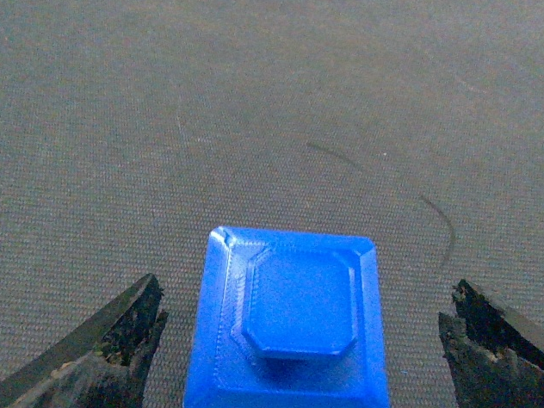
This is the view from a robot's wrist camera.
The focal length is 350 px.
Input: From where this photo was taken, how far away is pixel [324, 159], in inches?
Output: ~7.6 inches.
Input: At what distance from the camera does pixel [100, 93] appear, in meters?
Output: ~0.211 meters.
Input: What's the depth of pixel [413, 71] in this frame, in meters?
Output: ~0.250 meters.
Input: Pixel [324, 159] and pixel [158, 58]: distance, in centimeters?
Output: ~13.2 centimeters.
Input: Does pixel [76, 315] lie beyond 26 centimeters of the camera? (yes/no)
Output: No.
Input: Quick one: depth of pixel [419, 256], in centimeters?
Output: ~16.2 centimeters.
